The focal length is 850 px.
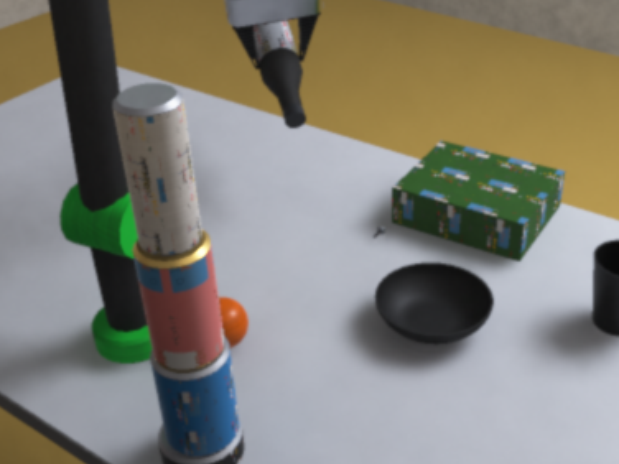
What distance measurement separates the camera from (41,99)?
1603 mm

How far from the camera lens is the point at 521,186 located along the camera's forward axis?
116.3 centimetres

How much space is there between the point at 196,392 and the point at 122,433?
0.571 feet

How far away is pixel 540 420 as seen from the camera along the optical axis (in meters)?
0.888

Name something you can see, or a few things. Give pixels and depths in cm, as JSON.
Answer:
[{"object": "can", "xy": [198, 405], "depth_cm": 77.9}]

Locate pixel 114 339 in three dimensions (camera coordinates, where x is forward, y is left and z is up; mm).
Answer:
(971, 223, -124)

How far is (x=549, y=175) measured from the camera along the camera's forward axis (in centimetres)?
118.5

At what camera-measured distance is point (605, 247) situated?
0.991 meters

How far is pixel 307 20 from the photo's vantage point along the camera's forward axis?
3.861 feet

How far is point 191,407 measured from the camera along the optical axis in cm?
77.9

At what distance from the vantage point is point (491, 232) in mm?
1121

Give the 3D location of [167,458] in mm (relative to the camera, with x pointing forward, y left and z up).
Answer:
(830, 140, -223)

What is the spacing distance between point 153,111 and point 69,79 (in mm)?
236
